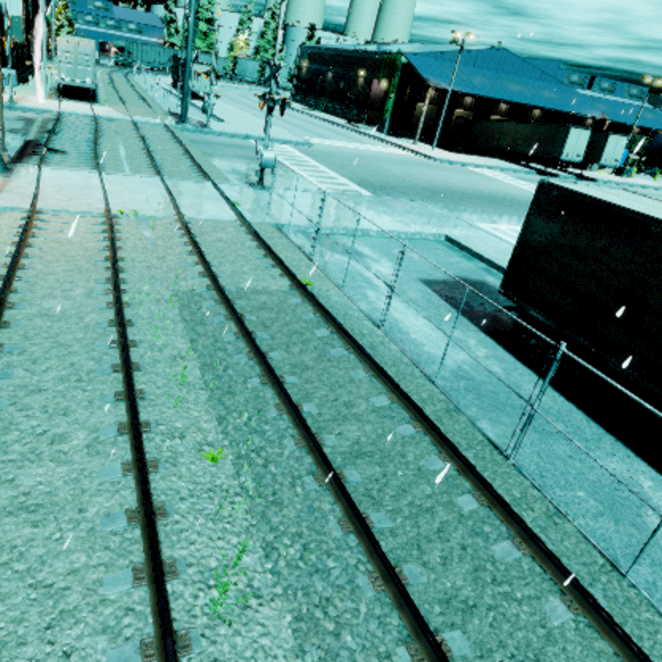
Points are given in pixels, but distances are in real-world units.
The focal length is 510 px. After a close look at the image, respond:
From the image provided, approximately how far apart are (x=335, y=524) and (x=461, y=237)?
16.1m

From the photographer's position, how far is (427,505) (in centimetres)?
705

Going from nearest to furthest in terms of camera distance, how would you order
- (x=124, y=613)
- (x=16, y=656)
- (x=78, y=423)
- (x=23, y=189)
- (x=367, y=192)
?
(x=16, y=656), (x=124, y=613), (x=78, y=423), (x=23, y=189), (x=367, y=192)

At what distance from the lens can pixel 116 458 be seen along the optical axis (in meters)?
6.42

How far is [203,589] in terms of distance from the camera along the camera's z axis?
5222mm

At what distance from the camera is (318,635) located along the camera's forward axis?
522cm

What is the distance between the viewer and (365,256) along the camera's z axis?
17245 mm

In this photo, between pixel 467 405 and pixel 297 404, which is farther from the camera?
pixel 467 405

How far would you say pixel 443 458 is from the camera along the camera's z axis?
7.88 meters

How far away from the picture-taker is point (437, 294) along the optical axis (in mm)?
15557

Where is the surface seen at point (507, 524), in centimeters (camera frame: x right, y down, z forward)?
(224, 248, 701)

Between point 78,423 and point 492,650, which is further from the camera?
point 78,423

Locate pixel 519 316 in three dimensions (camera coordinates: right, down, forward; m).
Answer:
(4.49, -0.39, 12.78)

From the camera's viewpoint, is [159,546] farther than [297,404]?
No

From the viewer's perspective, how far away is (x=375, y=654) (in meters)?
5.15

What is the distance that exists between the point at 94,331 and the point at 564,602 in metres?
7.98

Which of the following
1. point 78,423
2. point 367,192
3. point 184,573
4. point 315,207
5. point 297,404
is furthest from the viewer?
point 367,192

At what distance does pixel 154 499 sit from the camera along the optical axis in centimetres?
600

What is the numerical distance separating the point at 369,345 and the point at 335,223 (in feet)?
29.9

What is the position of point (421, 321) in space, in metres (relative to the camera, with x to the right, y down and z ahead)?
(2.30, -0.29, 13.55)

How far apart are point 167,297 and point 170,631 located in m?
7.45

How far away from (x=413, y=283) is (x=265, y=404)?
9.02 metres

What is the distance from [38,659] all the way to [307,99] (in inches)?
3036
